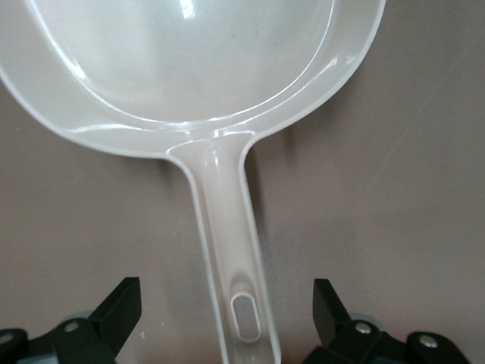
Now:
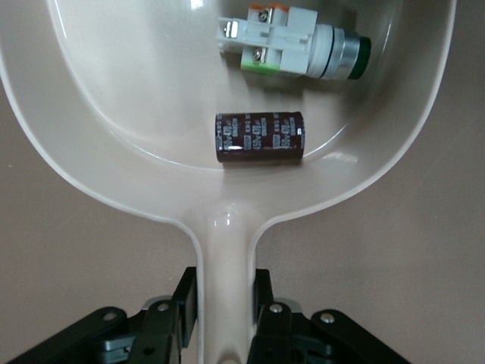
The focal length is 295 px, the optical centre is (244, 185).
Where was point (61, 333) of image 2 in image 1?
on the gripper
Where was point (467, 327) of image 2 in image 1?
[456, 272]
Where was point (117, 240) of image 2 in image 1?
[121, 197]
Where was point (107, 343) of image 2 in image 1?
on the gripper
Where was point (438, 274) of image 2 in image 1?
[427, 220]
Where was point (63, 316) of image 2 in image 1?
[73, 275]
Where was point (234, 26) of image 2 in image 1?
out of view
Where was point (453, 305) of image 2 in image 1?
[443, 250]
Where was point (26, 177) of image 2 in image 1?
[33, 139]
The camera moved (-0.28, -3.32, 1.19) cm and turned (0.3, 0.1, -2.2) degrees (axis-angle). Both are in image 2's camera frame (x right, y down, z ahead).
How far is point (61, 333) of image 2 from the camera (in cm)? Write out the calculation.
In image 1: it moves with the camera, so can't triangulate
Depth by eye ~ 10.0 cm
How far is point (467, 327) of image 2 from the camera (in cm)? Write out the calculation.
In image 1: (456, 272)
Lens distortion: small
With the camera's turn undone = (456, 272) rotated by (-0.3, -0.1, 2.2) degrees = (452, 282)
Shift in y = 282 - 327 = -45 px
Pixels from centre = 282 - 185 = 97 px
Depth = (focal length * move down - pixels from centre * move ahead) / shift = (295 * (-3.32) - 97 * 1.19) / (-45) = (-979.4 - 115.43) / (-45) = -1094.83 / (-45) = 24.3 cm
